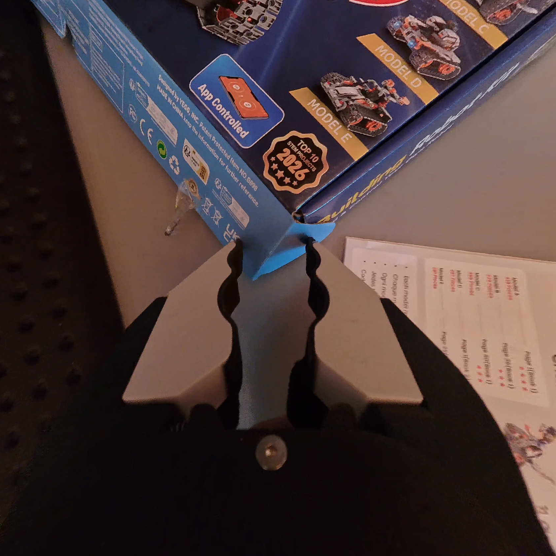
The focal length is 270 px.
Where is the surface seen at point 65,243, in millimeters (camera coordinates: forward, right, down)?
(181, -147, -24)

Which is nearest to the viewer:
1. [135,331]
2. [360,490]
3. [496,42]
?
[360,490]

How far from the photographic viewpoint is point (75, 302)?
174 mm

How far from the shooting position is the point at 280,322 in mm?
176

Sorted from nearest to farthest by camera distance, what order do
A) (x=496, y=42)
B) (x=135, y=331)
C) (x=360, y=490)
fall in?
(x=360, y=490)
(x=135, y=331)
(x=496, y=42)

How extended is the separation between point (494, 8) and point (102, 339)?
0.285 metres

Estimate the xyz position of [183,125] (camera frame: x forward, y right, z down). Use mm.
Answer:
(144, -53, -85)

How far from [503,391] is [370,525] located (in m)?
0.141

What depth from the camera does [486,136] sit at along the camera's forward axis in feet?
0.580

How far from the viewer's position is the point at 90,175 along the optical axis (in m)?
0.205

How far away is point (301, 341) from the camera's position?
6.82 inches

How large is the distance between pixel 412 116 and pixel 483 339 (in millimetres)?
123

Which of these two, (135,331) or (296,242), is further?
(296,242)

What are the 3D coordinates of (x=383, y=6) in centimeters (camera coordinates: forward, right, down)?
(13.2, 5.4, -13.9)

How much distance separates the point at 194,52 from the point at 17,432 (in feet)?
0.792

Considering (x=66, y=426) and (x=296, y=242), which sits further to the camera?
(x=296, y=242)

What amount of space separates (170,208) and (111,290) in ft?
0.235

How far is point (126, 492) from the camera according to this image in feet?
0.149

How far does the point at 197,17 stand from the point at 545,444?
10.79 inches

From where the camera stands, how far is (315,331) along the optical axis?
0.264 ft

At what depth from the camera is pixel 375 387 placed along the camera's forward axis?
0.217 ft

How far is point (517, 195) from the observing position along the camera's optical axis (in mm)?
170
